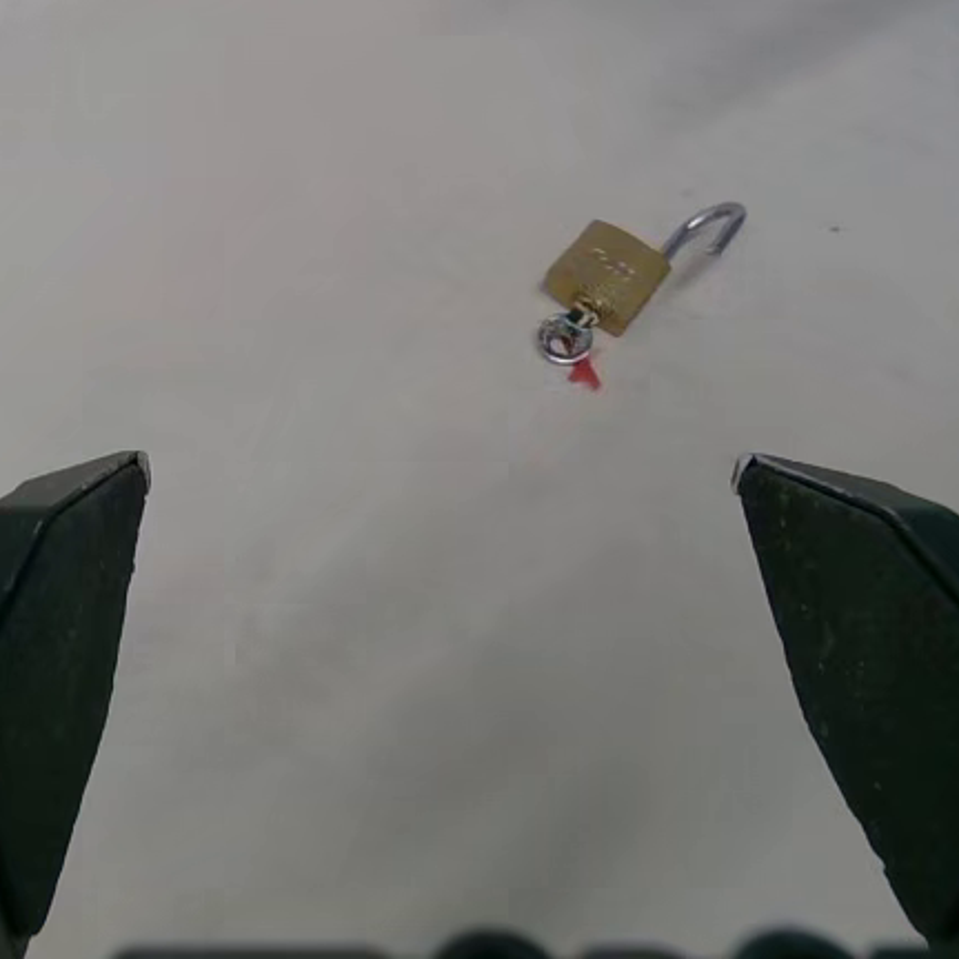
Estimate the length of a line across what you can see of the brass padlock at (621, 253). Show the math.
Physical size: about 2.3 cm
Edges: (596, 222), (652, 291)
Apparent size = sqrt((652 - 596)^2 + (291 - 222)^2) = 89 px
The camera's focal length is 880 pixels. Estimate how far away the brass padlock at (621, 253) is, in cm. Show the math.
Distance = focal length * physical size / apparent size = 880 * 2.3 / 89 = 22.7 cm
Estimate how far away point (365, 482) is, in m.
0.187
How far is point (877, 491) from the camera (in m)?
0.082
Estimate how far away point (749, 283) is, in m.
0.218
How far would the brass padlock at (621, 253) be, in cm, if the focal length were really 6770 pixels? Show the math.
Distance = focal length * physical size / apparent size = 6770 * 2.3 / 89 = 175.0 cm
